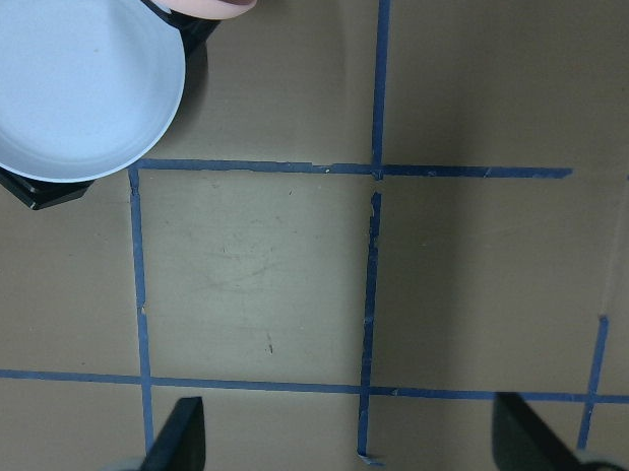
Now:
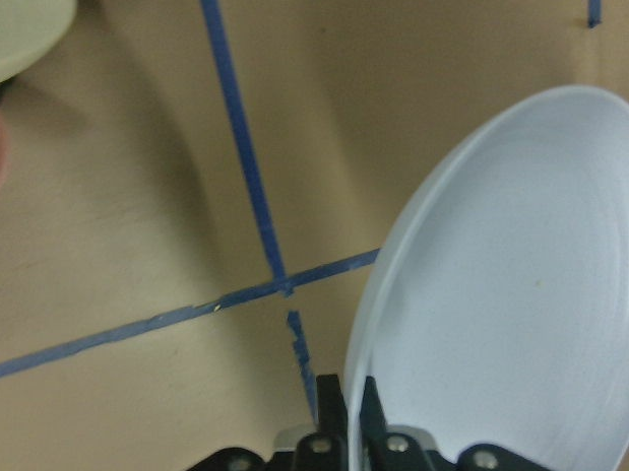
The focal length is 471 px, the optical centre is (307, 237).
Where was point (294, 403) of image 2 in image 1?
[355, 267]
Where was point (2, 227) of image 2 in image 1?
[218, 68]
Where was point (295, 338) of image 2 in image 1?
[373, 214]
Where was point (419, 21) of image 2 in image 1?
[528, 9]
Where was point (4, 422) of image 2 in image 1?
[164, 203]
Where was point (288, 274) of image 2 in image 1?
[382, 163]
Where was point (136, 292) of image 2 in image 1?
[280, 141]
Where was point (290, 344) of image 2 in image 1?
[368, 217]
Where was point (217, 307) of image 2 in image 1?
[327, 170]
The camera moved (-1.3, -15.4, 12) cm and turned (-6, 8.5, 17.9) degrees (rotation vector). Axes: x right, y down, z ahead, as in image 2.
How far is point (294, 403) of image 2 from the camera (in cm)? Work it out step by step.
Same point in image 1: (355, 267)
Lens distortion: small
With the camera's turn undone = (355, 267) rotated by (6, -8.5, -17.9) degrees = (285, 213)
Disparity in y = 213 - 403 = -190 px
Pixels from centre = 213 - 237 = -24 px
Depth = (focal length · move down - pixels from centre · move ahead) / disparity = (471 · (-15.4) - (-24) · 12) / (-190) = (-7253.4 - (-288)) / (-190) = -6965.4 / (-190) = 36.7 cm
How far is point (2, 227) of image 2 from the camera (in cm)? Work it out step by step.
Same point in image 1: (218, 68)
Lens distortion: small
With the camera's turn undone = (218, 68) rotated by (6, -8.5, -17.9) degrees = (77, 52)
Disparity in y = 52 - 227 = -175 px
Pixels from centre = 52 - 237 = -185 px
Depth = (focal length · move down - pixels from centre · move ahead) / disparity = (471 · (-15.4) - (-185) · 12) / (-175) = (-7253.4 - (-2220)) / (-175) = -5033.4 / (-175) = 28.8 cm
